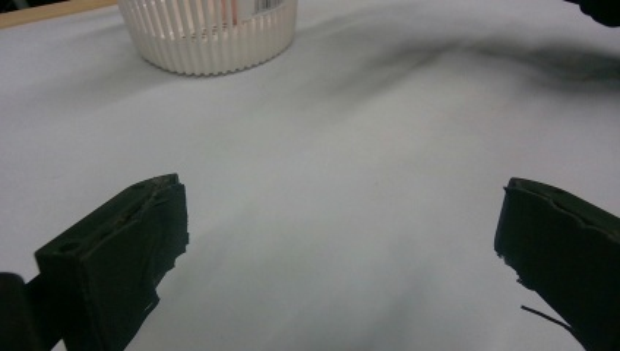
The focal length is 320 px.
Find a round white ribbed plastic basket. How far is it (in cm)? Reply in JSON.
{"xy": [196, 37], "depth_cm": 23.3}
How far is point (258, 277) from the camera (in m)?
0.151
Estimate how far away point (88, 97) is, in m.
0.234
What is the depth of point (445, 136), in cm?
23.2
